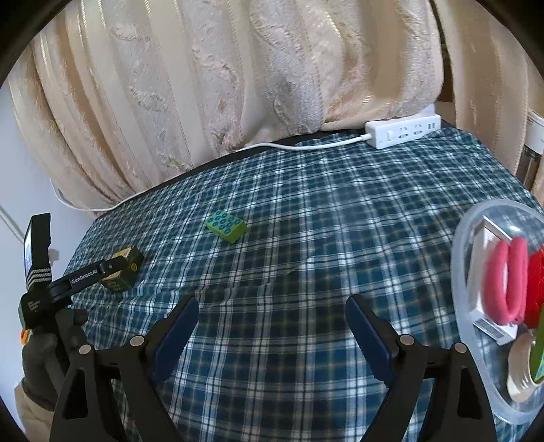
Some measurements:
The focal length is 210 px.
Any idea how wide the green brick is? 3.2cm
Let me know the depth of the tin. 22.9cm
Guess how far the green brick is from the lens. 23.6cm
